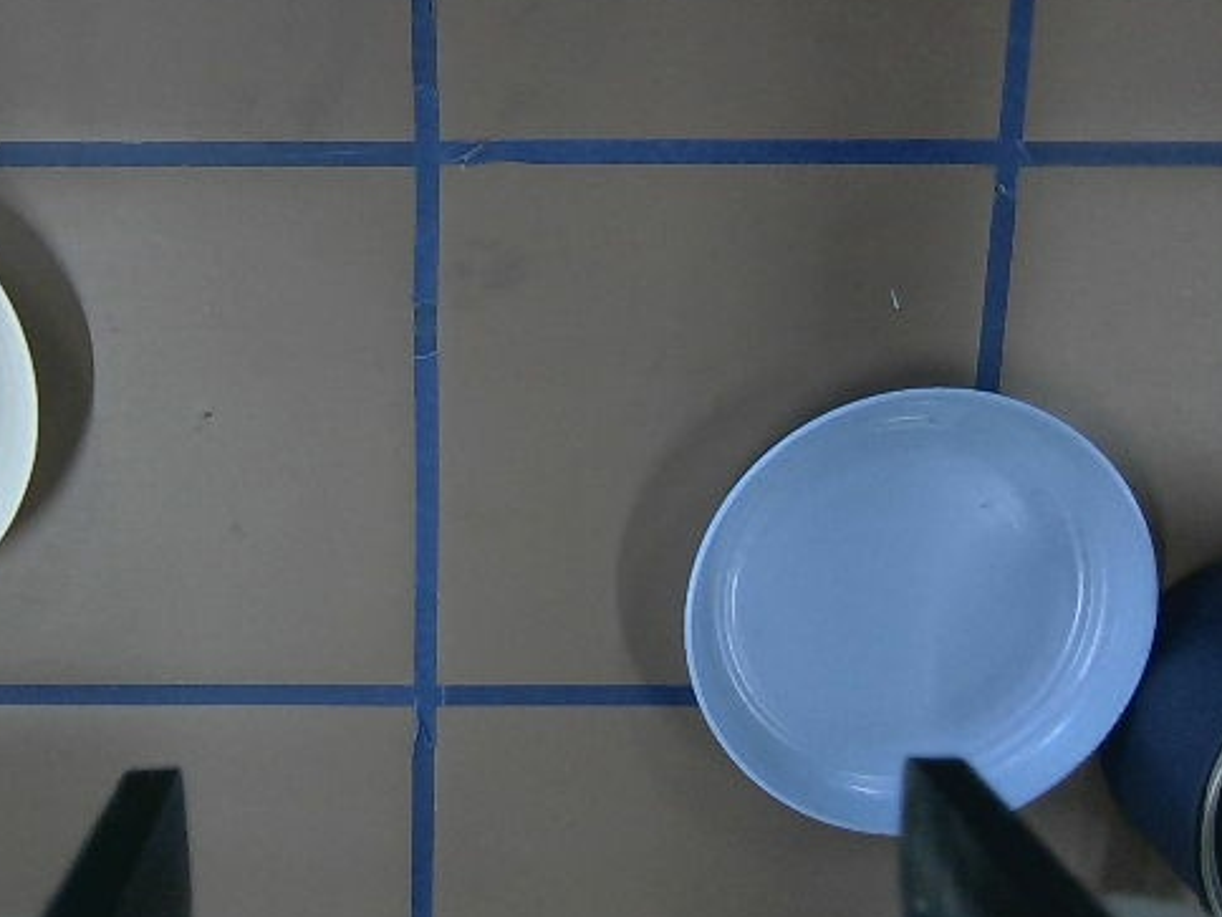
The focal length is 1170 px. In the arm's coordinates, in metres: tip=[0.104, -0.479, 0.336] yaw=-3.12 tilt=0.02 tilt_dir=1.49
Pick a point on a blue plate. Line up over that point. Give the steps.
Blue plate: at (925, 579)
Spot straight below the gripper: (481, 395)
Gap right in the image ≈ 0.192 m
Gap up in the image ≈ -0.085 m
Image right, in the arm's axes = (cos(yaw), sin(yaw)) = (cos(-3.12), sin(-3.12)) = (-1.000, -0.022)
Image up, in the arm's axes = (-sin(yaw), cos(yaw)) = (0.022, -1.000)
Move = gap right × image right + gap up × image up = 0.192 × (-1.000, -0.022) + (-0.085) × (0.022, -1.000) = (-0.194, 0.081) m
Target = tip + move = (0.104, -0.479) + (-0.194, 0.081) = (-0.090, -0.398) m
Distance to move = √((-0.194)² + 0.081²) = 0.210 m
Lined up to begin with (within 0.02 m)? 0.210 ≥ 0.02, so no
